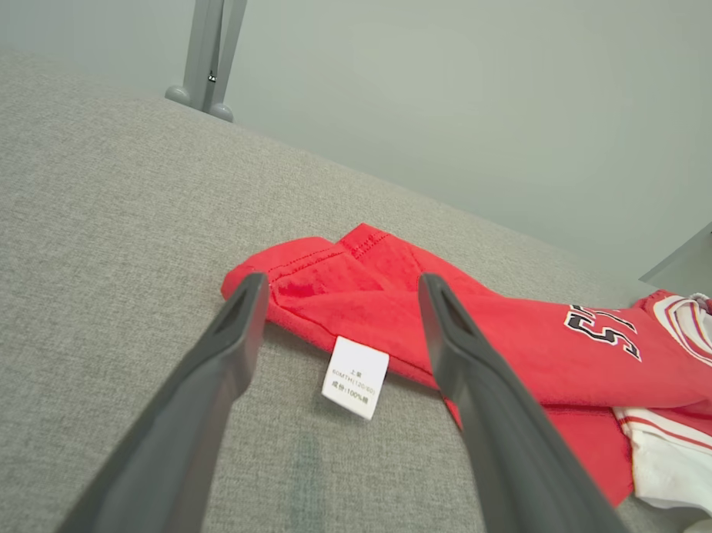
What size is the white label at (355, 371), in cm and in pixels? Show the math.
Real span ≈ 2.8 cm
Edge pixels: (345, 407), (364, 345)
Span in the image = √((364 − 345)² + (407 − 345)²) = 65 px
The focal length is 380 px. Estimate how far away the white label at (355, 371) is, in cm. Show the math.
Depth = focal length × real span ÷ span in the image = 380 × 2.8 ÷ 65 = 16.4 cm
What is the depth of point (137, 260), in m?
0.17
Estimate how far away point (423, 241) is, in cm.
28.8
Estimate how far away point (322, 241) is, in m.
0.21
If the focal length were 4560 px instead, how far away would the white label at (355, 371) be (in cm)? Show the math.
Depth = focal length × real span ÷ span in the image = 4560 × 2.8 ÷ 65 = 196.4 cm
